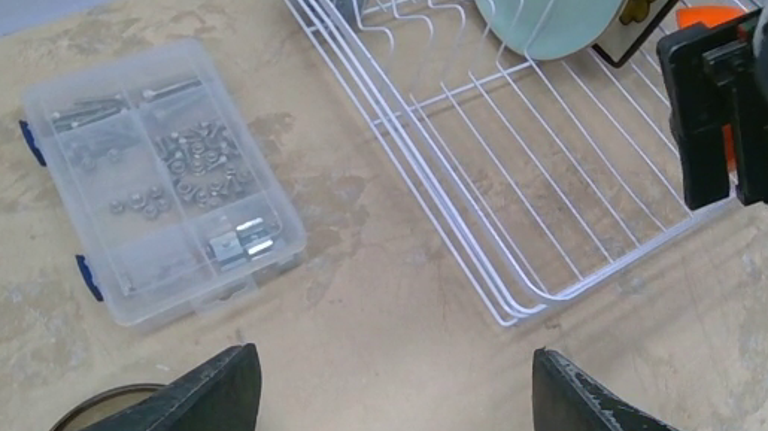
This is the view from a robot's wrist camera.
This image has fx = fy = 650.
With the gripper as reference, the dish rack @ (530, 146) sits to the right.
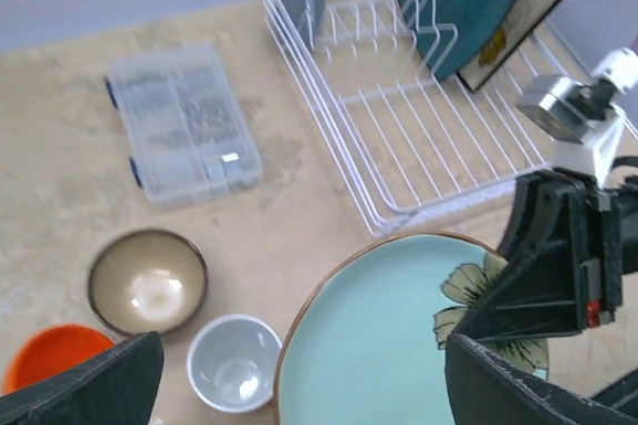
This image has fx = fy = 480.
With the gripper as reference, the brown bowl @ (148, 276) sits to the left.
